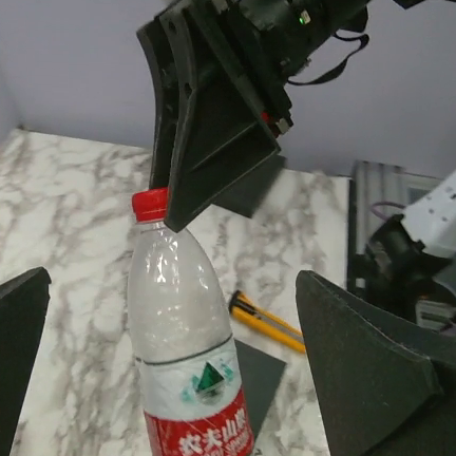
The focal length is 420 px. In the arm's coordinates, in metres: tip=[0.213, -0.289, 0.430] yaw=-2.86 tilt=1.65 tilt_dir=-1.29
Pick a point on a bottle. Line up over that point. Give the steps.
Bottle: pixel (200, 431)
Spot straight below the gripper: (189, 421)
Gap right in the image ~ 0.006 m
Gap up in the image ~ -0.004 m
Image right, in the arm's axes = (cos(yaw), sin(yaw)) = (cos(-2.86), sin(-2.86)) = (-0.961, -0.278)
Image up, in the arm's axes = (-sin(yaw), cos(yaw)) = (0.278, -0.961)
Move = gap right * image right + gap up * image up = 0.006 * (-0.961, -0.278) + (-0.004) * (0.278, -0.961) = (-0.007, 0.002) m
New position = tip + move = (0.213, -0.289) + (-0.007, 0.002) = (0.206, -0.287) m
Distance to move = sqrt((-0.007)**2 + 0.002**2) = 0.007 m
Already lined up (within 0.02 m)? 0.007 < 0.02, so yes
